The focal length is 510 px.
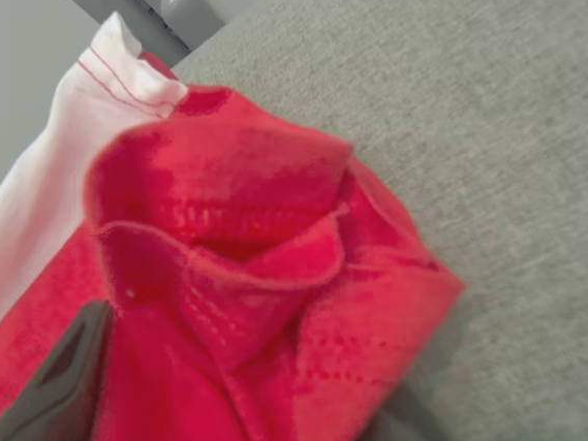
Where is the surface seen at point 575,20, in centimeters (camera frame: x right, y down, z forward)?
(5.2, -3.7, 10.7)

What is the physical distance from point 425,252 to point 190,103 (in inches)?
2.79

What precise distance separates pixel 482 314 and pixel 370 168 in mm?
39

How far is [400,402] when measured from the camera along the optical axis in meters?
0.080

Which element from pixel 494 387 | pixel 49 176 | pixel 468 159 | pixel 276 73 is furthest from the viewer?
pixel 276 73

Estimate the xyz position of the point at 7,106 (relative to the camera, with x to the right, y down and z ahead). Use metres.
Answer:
(-0.292, -0.118, 0.496)

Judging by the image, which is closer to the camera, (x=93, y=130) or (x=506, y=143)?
(x=506, y=143)

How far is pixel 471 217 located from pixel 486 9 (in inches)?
1.98

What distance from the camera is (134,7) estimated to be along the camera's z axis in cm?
47.0

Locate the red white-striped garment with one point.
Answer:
[218, 196]

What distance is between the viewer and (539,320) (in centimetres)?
8.4

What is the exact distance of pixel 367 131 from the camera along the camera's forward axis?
0.120m

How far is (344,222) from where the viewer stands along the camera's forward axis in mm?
98

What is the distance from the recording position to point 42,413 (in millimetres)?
70

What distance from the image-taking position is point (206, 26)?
19.26 inches

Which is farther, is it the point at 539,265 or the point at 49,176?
the point at 49,176

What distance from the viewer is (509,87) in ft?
0.352
